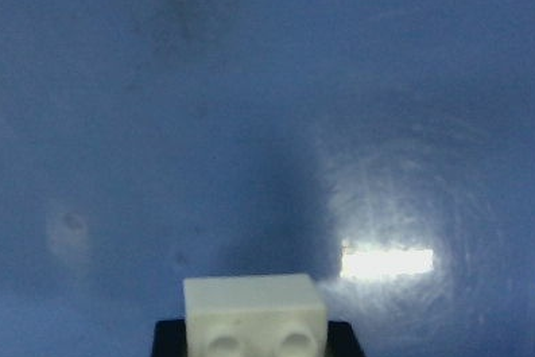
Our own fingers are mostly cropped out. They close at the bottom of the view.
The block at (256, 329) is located 2.4 cm from the end effector's fingertips.
